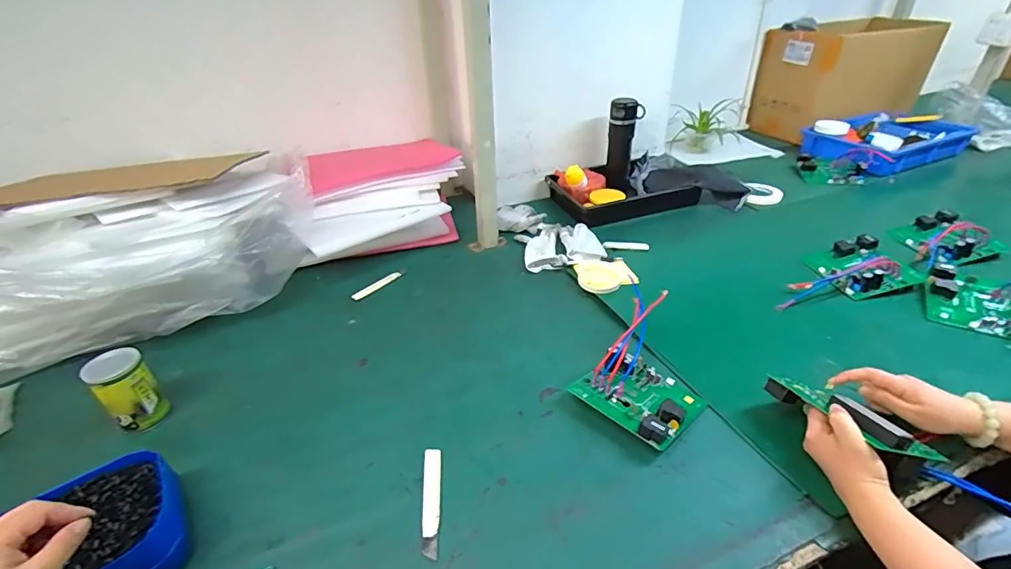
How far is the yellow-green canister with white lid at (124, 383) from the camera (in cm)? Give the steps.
Edges: (103, 352), (147, 429)
Actual span across the view ~ 13.0 cm
Span in the image = sqrt((147 - 103)**2 + (429 - 352)**2) = 89 px
Focal length ~ 460 px
Distance from the camera = focal length * actual span / span in the image = 460 * 13.0 / 89 = 67.2 cm
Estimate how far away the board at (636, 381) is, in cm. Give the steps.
Edges: (668, 292), (591, 407)
Actual span across the view ~ 20.1 cm
Span in the image = sqrt((668 - 591)**2 + (407 - 292)**2) = 138 px
Distance from the camera = focal length * actual span / span in the image = 460 * 20.1 / 138 = 67.0 cm
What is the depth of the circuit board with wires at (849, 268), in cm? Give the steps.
Edges: (774, 308), (919, 273)
Actual span across the view ~ 29.0 cm
Span in the image = sqrt((919 - 774)**2 + (308 - 273)**2) = 149 px
Distance from the camera = focal length * actual span / span in the image = 460 * 29.0 / 149 = 89.5 cm
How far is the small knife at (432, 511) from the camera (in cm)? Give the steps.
Edges: (433, 448), (429, 559)
Actual span across the view ~ 13.7 cm
Span in the image = sqrt((433 - 429)**2 + (559 - 448)**2) = 111 px
Distance from the camera = focal length * actual span / span in the image = 460 * 13.7 / 111 = 56.8 cm
